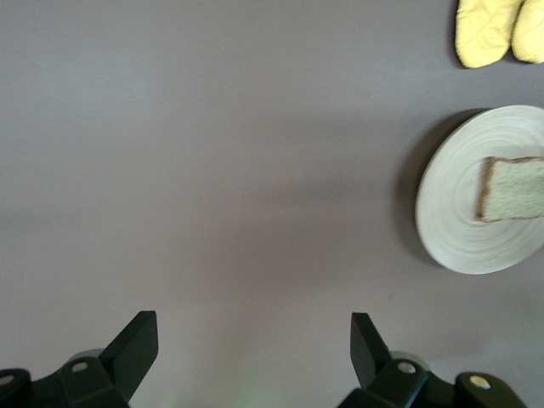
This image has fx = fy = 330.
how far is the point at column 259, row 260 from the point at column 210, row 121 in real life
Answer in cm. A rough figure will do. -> My estimate is 25 centimetres.
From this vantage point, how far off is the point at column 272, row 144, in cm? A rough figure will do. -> The point at column 272, row 144 sits about 52 centimetres away.
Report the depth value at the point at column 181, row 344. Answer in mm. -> 599 millimetres, roughly.
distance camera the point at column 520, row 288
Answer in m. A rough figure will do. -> 0.69 metres, roughly.
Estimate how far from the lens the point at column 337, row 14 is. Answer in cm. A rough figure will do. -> Approximately 48 centimetres.
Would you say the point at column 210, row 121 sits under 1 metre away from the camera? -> yes
